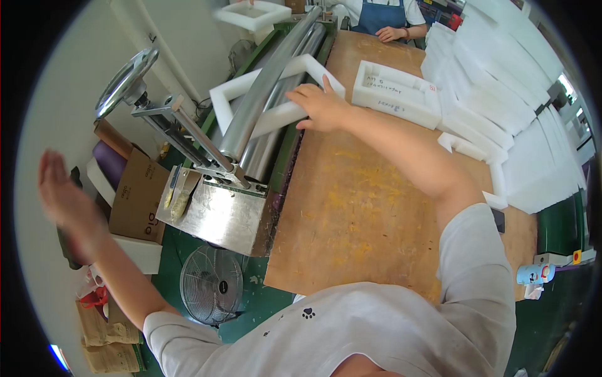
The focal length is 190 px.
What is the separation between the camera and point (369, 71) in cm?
56.3

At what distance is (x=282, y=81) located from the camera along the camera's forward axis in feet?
1.583

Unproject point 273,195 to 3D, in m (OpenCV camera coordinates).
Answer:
(-0.077, -0.011, 0.429)

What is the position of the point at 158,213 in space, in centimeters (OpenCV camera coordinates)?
(-38.4, 3.4, 38.5)

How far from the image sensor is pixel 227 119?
38.4 centimetres

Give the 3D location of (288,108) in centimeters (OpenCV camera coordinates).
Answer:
(-4.4, -21.0, 40.6)

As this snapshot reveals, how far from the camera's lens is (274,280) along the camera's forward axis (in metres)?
0.427

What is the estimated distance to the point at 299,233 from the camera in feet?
1.506

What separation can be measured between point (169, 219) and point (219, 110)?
291mm

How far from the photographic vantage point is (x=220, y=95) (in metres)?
0.401

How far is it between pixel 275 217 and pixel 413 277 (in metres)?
0.385

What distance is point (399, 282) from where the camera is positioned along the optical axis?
0.407 metres

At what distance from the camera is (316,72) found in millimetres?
441

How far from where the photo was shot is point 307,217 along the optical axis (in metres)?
0.468
